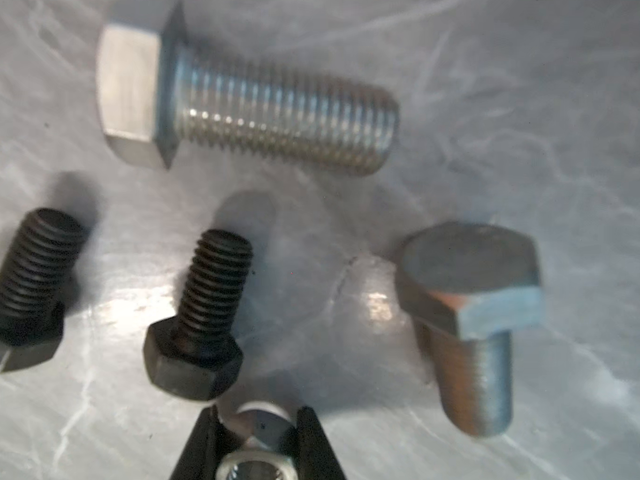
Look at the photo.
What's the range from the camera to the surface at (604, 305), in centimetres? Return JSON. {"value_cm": 9.5}
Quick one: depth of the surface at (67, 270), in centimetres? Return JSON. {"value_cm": 6.5}
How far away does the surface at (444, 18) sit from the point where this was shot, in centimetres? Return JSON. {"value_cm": 6.7}
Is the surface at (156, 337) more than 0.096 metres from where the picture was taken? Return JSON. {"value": false}
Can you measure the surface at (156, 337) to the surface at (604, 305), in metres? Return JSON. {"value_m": 0.111}
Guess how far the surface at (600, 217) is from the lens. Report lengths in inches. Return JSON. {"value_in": 3.4}
